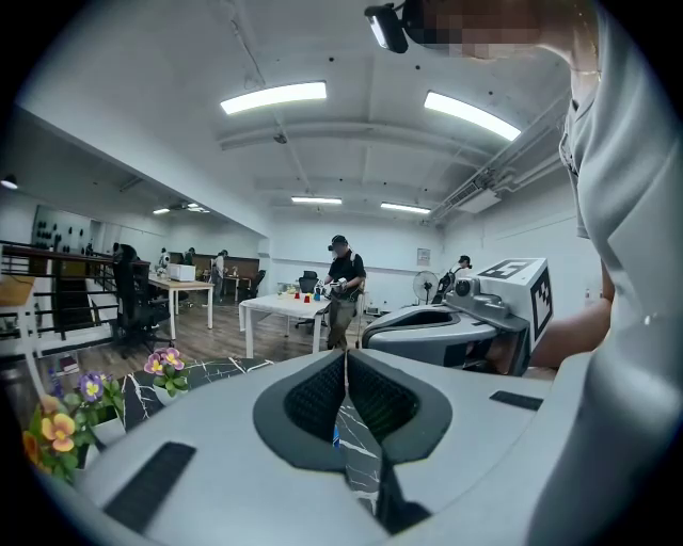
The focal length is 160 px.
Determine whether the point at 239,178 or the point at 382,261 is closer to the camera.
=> the point at 239,178
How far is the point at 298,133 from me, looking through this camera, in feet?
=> 7 feet
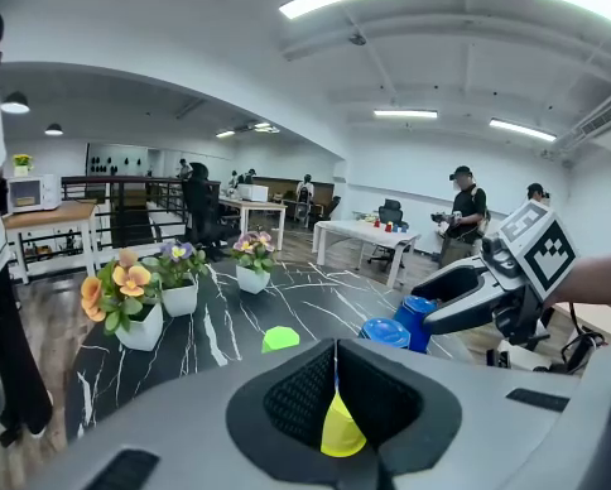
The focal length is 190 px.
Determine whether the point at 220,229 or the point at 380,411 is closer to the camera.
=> the point at 380,411
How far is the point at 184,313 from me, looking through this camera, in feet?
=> 1 foot
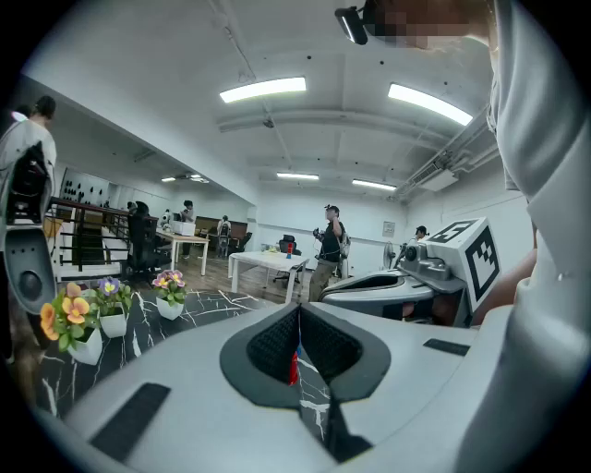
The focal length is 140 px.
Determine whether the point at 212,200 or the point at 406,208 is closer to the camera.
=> the point at 406,208
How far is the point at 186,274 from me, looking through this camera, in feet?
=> 7 feet
